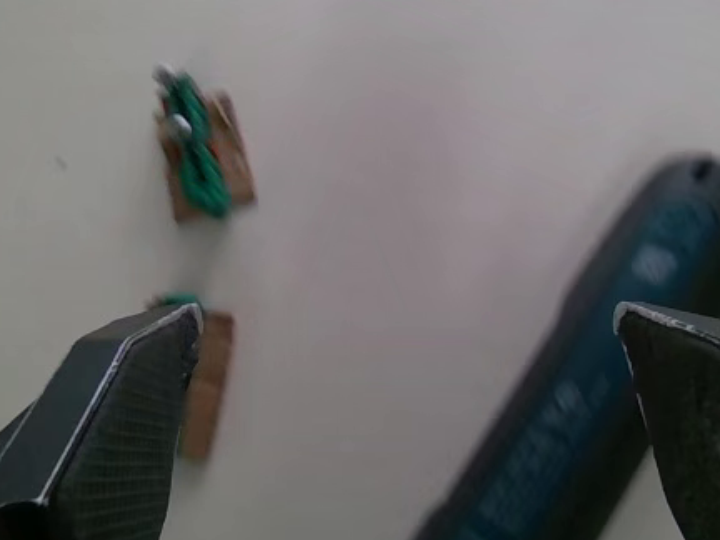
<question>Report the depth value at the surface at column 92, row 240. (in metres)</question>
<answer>0.205 metres</answer>
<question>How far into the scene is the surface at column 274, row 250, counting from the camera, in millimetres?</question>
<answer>194 millimetres</answer>
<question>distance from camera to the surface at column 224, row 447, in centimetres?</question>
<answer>18.1 centimetres</answer>
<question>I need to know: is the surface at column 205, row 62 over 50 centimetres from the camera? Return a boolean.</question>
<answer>False</answer>
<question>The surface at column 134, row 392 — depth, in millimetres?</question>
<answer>75 millimetres</answer>
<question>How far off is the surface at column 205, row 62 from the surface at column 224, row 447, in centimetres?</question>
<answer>12.1 centimetres</answer>
